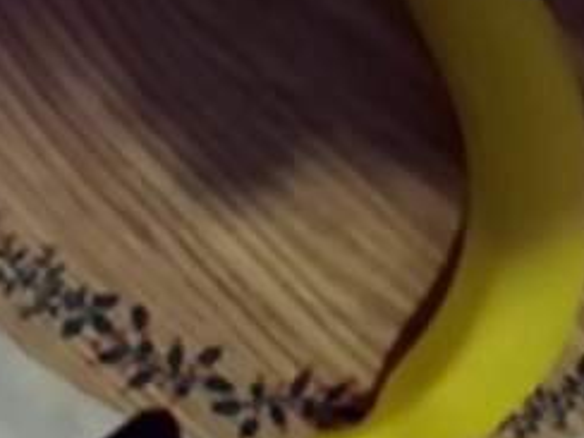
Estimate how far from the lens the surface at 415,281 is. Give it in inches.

Approximately 9.8 inches

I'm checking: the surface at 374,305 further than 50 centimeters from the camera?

No

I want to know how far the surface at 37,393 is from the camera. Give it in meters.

Approximately 0.271 meters

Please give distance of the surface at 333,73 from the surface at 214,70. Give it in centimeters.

Approximately 2.9 centimeters

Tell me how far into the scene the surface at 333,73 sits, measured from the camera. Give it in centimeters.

Approximately 22.6 centimeters

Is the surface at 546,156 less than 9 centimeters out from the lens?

No

